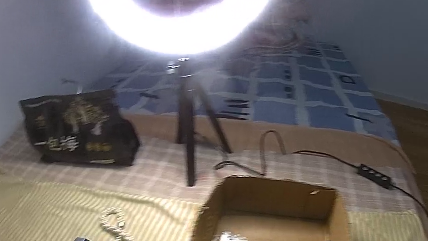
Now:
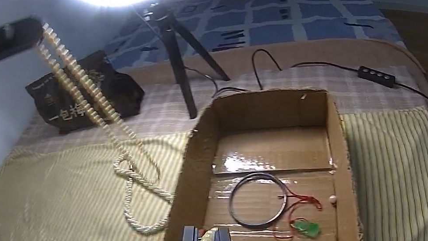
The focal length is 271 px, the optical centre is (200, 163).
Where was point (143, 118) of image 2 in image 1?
[136, 172]
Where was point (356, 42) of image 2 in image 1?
[356, 137]
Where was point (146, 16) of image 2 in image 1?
[171, 69]
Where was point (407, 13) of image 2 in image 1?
[395, 105]
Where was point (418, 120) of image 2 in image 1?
[409, 224]
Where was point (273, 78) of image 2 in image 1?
[277, 160]
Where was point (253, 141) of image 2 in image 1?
[254, 226]
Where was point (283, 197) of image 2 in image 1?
out of view
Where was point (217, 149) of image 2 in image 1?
[217, 227]
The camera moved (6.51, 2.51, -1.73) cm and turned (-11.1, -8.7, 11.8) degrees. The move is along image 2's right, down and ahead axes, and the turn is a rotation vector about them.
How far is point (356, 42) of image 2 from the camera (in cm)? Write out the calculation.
Match in image 1: (356, 137)
Lens distortion: too large to triangulate
Estimated depth ≈ 47.0 cm
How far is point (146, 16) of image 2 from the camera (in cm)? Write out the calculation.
Match in image 1: (171, 69)
Lens distortion: too large to triangulate
Estimated depth ≈ 39.5 cm
